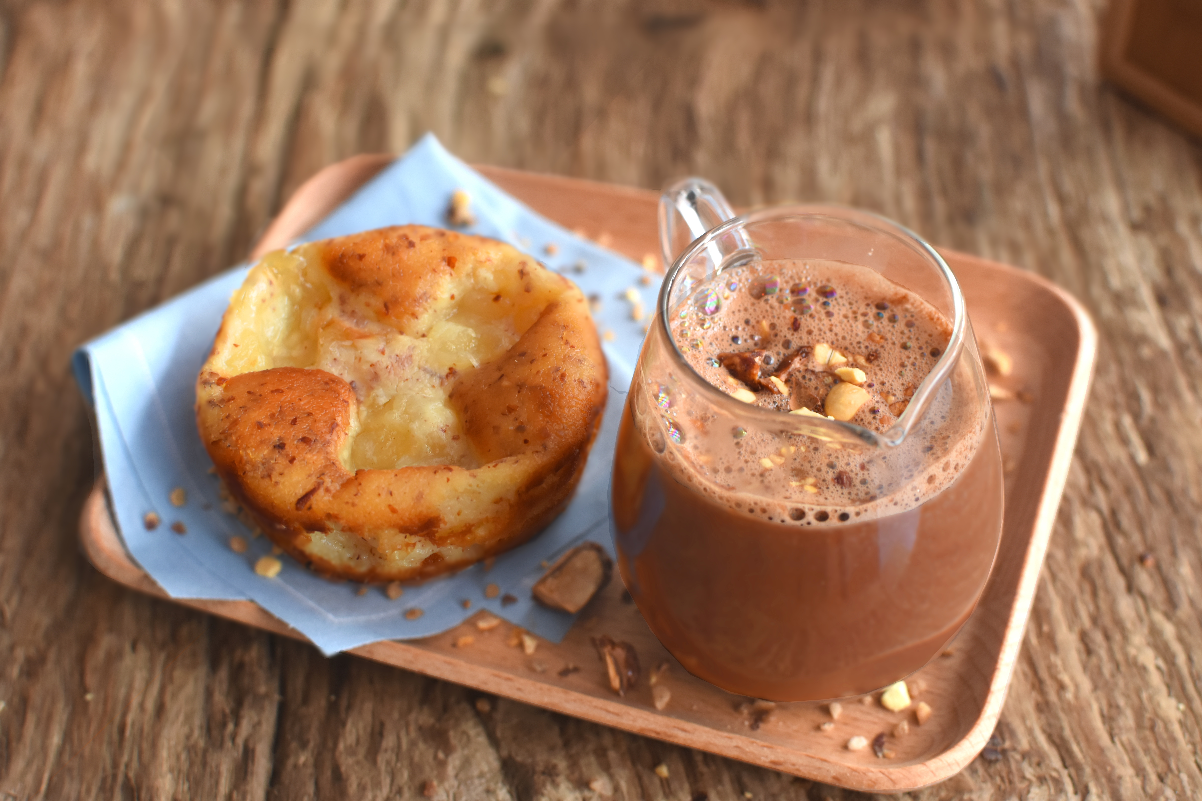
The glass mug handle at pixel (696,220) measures 2.1 cm across.
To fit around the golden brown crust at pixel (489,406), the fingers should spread 9.0 cm.
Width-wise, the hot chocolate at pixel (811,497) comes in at 7.7 cm.
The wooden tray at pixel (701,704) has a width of 12.9 cm.
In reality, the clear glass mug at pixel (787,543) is 7.8 cm wide.
